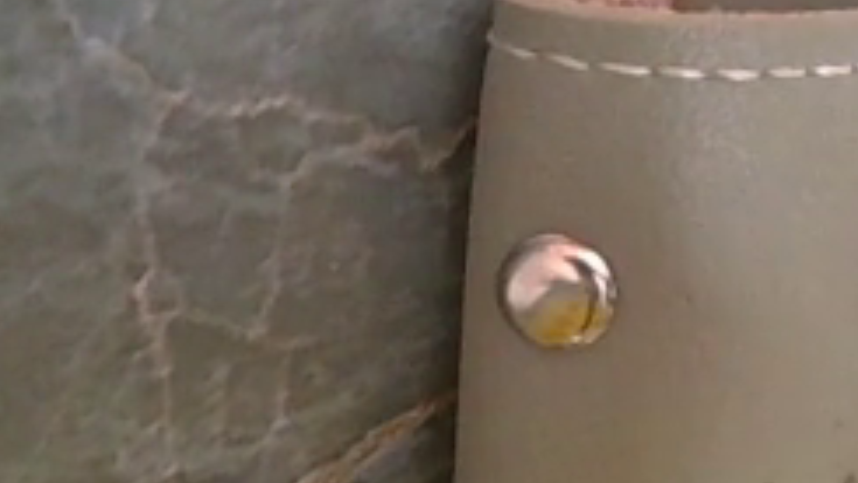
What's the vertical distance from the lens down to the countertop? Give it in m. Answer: The camera is at 0.063 metres.
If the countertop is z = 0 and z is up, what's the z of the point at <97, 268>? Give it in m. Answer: Its height is 0.000 metres.
